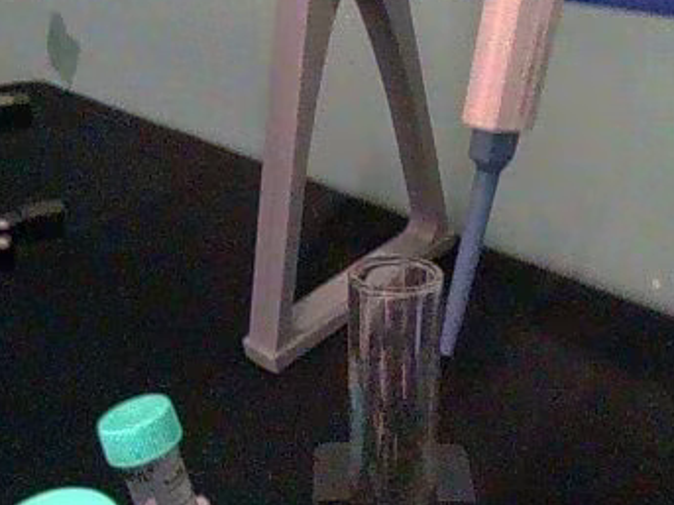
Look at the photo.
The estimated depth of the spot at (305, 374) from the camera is 41.6 cm.
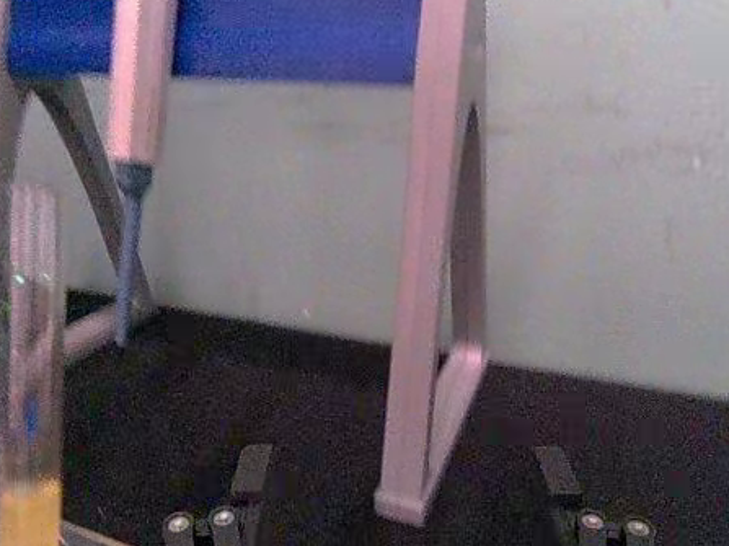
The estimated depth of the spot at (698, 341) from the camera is 41.0 cm.
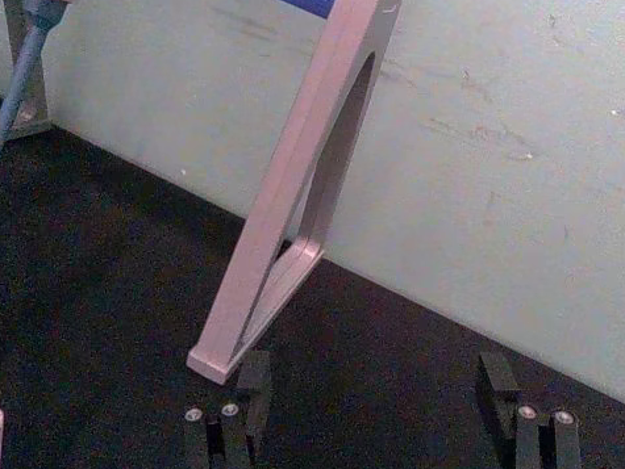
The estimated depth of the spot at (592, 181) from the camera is 35.8 cm.
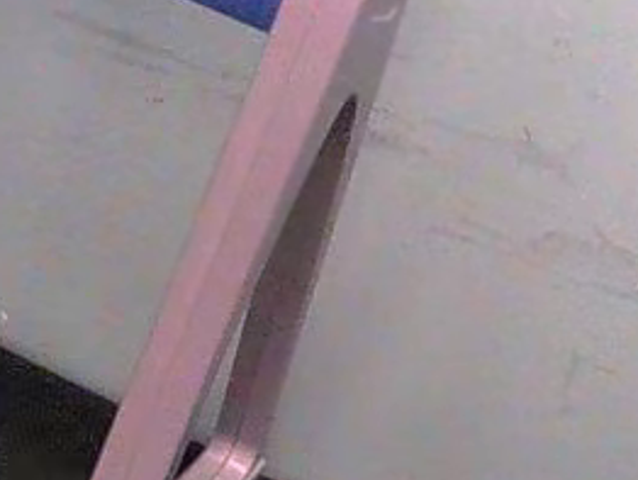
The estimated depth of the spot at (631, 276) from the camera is 38.3 cm.
